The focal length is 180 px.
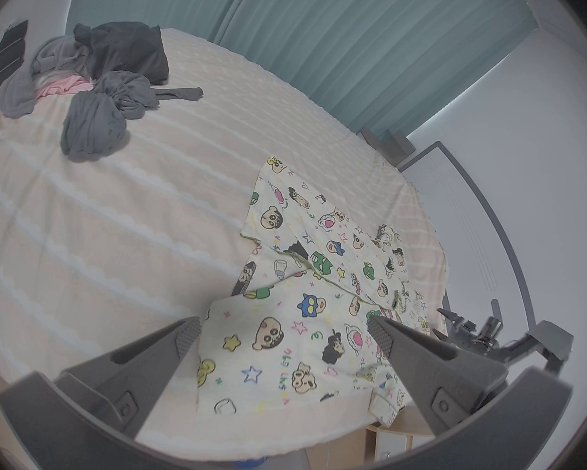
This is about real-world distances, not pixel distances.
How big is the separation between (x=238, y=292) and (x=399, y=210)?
82.2cm

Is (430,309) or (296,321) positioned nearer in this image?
(296,321)

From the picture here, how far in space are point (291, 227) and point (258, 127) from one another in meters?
0.301

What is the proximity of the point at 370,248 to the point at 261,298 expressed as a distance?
356mm

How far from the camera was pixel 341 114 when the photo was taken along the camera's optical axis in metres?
1.301

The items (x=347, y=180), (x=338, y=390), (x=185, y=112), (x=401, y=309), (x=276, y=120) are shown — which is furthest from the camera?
(x=347, y=180)

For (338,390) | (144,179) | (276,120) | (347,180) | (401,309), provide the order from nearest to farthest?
(144,179) → (338,390) → (401,309) → (276,120) → (347,180)

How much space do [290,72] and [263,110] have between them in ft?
3.024

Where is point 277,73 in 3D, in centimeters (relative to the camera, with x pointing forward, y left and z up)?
(100.1, 9.7, 115.5)

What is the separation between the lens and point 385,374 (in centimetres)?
28.1

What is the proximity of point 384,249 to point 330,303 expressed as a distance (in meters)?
0.317

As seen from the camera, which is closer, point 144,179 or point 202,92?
point 144,179

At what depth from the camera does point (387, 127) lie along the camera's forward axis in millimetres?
1428

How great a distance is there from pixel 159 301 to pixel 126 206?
128 mm

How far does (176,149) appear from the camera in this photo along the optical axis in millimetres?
246

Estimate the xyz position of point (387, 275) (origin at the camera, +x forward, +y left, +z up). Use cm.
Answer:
(46.3, -26.2, -11.2)

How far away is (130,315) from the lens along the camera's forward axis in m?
0.134

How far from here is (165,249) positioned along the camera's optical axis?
18.6 cm

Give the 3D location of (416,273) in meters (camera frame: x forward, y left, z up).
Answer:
(0.608, -0.475, -0.148)

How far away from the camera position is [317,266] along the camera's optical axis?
0.315 meters

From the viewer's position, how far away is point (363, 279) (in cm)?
39.6

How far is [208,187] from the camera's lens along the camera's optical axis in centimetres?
25.9

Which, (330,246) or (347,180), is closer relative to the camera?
(330,246)
